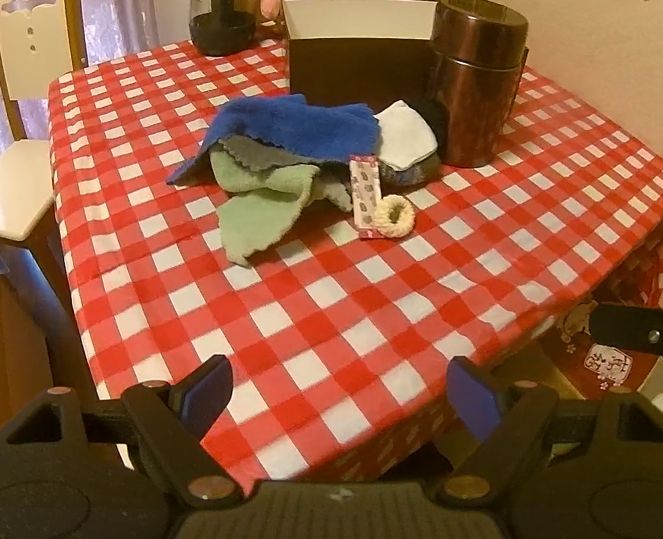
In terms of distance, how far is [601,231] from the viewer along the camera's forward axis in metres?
0.458

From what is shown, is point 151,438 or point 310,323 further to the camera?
point 310,323

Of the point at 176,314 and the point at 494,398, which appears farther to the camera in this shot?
the point at 176,314

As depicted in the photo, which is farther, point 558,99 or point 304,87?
point 558,99

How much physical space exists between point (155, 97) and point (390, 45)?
1.218 feet

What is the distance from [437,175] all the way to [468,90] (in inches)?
4.32

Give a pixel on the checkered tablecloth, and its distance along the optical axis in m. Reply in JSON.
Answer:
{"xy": [329, 307], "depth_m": 0.378}

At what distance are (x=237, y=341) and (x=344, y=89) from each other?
375 millimetres

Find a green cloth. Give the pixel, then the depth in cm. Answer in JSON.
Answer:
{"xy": [259, 214], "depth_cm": 40.9}

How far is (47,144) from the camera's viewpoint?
1098 millimetres

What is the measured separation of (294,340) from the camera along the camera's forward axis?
35.5 centimetres

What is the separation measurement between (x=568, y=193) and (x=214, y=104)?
1.685ft

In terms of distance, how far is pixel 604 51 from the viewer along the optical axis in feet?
1.986

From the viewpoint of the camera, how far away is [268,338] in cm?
35.5

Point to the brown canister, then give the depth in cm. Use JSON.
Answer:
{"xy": [478, 85], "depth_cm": 43.4}

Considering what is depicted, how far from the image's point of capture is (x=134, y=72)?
67.7cm

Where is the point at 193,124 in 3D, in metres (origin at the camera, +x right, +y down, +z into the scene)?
(-0.192, -0.200, 0.564)

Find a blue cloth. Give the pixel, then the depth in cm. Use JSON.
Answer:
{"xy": [294, 126], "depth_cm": 45.3}

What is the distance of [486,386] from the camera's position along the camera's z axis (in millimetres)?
107

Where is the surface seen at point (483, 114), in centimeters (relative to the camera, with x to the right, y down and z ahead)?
(17.6, -17.9, 46.3)

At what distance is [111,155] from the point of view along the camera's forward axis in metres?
0.510
